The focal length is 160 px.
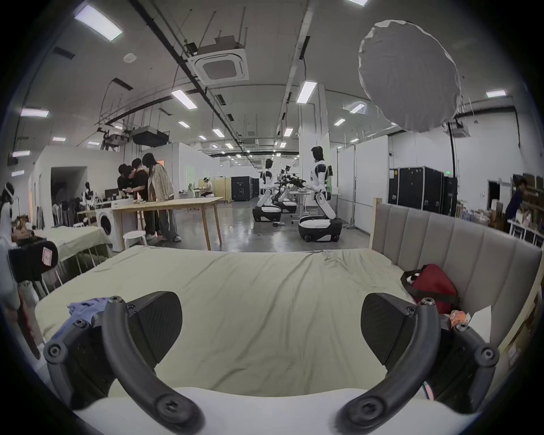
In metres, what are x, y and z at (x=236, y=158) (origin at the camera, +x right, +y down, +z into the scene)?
(-1.781, -2.950, 7.570)

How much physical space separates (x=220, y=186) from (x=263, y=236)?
17.670ft

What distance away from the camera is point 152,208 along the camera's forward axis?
5.680 ft

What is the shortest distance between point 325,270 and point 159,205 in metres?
2.04

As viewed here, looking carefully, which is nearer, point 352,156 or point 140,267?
point 140,267

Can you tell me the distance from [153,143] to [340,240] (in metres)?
7.78

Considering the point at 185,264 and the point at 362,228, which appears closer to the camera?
the point at 185,264

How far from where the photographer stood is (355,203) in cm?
305.7

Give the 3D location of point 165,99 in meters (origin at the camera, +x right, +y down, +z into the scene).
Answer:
(-3.105, -3.439, 3.127)

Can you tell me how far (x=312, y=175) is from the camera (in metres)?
2.49

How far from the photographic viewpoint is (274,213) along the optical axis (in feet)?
12.46

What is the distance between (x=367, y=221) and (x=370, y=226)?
12.2 centimetres

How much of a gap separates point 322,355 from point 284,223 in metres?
3.50

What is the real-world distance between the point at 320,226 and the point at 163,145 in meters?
7.37

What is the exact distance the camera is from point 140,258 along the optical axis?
86.6 cm

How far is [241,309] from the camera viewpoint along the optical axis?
53.9 cm

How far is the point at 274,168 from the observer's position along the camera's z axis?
13.161ft

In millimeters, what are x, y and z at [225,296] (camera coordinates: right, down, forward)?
(-196, 331, 612)

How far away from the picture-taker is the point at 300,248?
2299 mm

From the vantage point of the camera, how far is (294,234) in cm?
297.0

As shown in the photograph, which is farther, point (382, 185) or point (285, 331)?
point (382, 185)

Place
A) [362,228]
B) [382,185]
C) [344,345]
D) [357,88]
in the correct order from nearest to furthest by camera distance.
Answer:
[344,345], [382,185], [362,228], [357,88]

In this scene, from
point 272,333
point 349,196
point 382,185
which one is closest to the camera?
point 272,333
